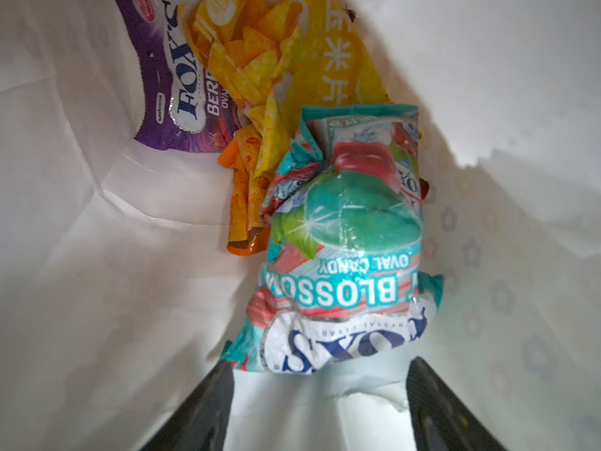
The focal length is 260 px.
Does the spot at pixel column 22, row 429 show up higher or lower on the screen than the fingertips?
lower
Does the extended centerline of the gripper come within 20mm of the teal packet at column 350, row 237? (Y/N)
N
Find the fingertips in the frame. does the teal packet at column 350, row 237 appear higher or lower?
higher
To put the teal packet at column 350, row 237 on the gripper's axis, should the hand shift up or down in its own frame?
up
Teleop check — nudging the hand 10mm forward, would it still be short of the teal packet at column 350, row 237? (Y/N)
Y
